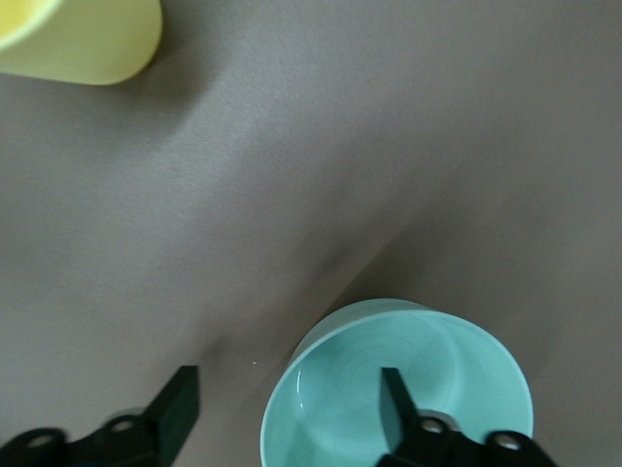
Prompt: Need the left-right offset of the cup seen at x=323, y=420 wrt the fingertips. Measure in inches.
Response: 0.6 inches to the right

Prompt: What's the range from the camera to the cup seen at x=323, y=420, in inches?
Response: 7.8 inches

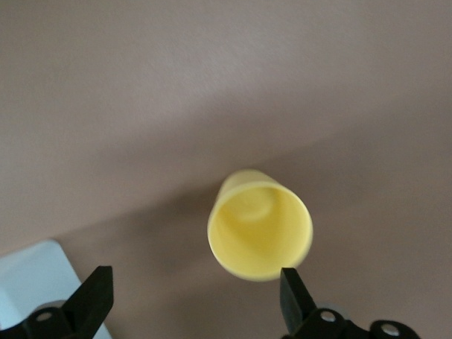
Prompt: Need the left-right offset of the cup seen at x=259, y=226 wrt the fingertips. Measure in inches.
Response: 2.1 inches to the right

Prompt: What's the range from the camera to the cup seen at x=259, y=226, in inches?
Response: 11.3 inches

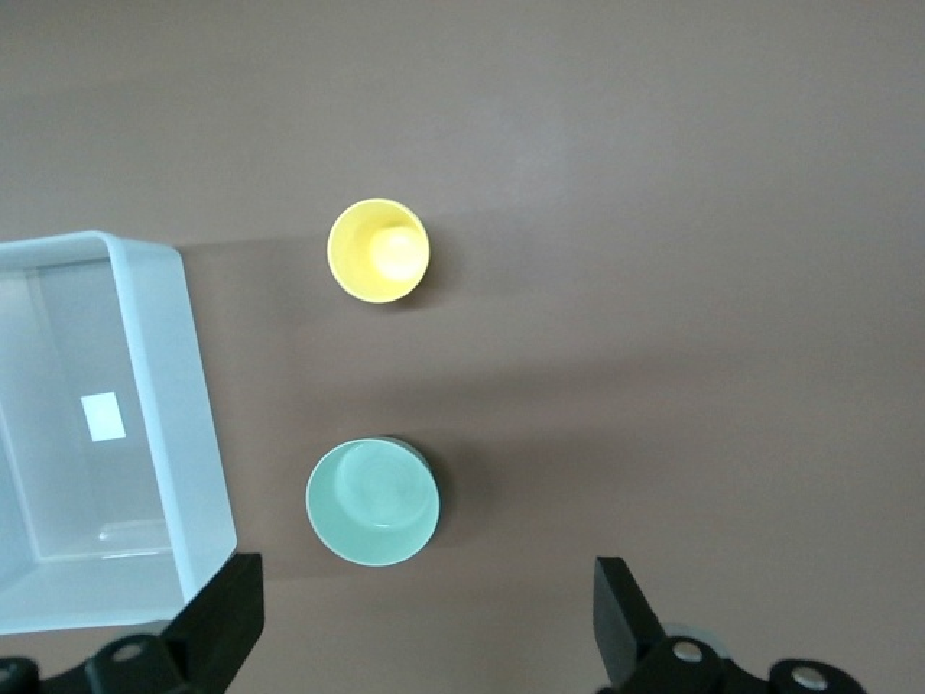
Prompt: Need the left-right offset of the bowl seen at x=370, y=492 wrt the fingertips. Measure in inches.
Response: 3.2 inches to the left

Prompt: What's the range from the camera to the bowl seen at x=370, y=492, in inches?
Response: 21.1 inches

